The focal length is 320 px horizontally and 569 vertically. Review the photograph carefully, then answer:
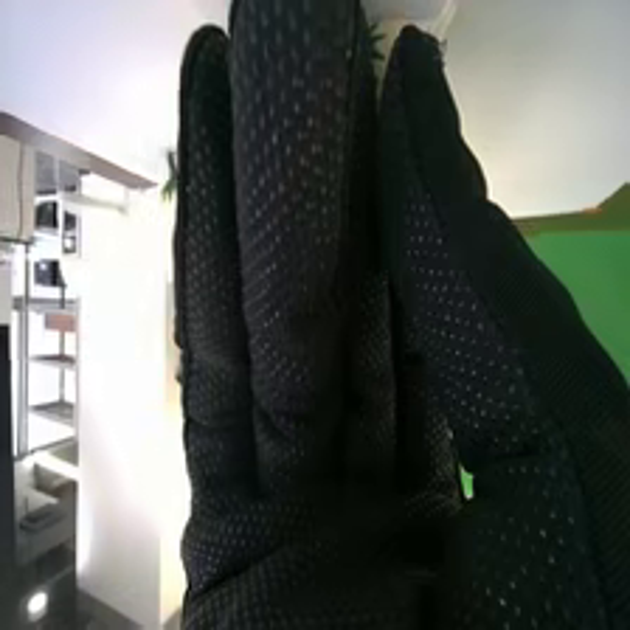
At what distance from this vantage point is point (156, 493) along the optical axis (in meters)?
2.70

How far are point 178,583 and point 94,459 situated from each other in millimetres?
993

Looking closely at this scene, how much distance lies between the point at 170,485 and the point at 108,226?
4.530ft

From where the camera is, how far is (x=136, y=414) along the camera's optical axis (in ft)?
9.04

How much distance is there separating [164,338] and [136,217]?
0.65 metres

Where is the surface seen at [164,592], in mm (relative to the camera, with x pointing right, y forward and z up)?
(-1307, 2680, -1335)

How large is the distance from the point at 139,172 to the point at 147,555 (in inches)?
121.21

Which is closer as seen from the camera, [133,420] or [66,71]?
[66,71]

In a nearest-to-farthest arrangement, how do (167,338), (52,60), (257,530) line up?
(257,530), (52,60), (167,338)

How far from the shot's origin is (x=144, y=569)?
8.863 ft

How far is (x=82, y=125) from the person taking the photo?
0.17 meters

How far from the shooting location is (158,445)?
270.2 centimetres

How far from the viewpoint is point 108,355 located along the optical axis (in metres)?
2.82

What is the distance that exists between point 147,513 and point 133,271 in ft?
3.88

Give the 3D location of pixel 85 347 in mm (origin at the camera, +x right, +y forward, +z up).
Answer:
(-2115, 2866, -176)

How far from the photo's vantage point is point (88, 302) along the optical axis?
285.4cm

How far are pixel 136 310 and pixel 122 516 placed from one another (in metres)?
1.03

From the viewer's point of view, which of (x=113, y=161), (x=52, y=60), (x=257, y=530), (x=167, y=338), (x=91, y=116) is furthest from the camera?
(x=167, y=338)

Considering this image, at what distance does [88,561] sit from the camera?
2854 millimetres

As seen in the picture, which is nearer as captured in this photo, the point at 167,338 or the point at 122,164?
the point at 122,164

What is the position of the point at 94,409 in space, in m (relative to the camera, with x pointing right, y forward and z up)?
(-2.030, 2.855, -0.491)

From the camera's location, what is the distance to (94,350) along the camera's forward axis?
9.344 ft

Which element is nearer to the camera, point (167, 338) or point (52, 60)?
point (52, 60)
